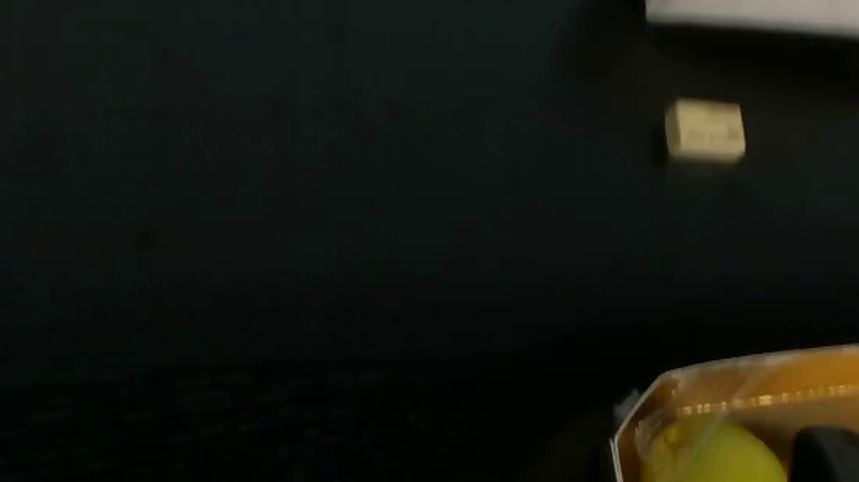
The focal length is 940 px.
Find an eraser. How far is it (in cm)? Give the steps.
Pixel: (703, 128)
Opposite edges: (666, 127), (744, 134)
Span in the image = sqrt((744 - 666)**2 + (134 - 127)**2) = 78 px
True span ~ 3.8 cm
Distance = focal length * true span / span in the image = 940 * 3.8 / 78 = 45.8 cm
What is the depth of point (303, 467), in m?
0.322
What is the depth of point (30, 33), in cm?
35.2
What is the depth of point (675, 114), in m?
0.434
